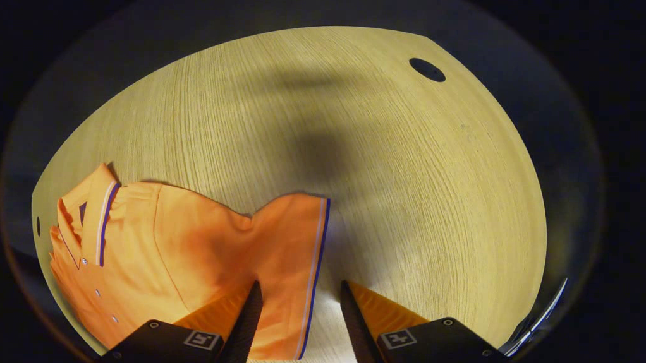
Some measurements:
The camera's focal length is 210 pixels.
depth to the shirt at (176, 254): 11 cm
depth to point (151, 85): 16 cm
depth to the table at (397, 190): 15 cm
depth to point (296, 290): 12 cm
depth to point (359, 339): 7 cm
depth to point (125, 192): 12 cm
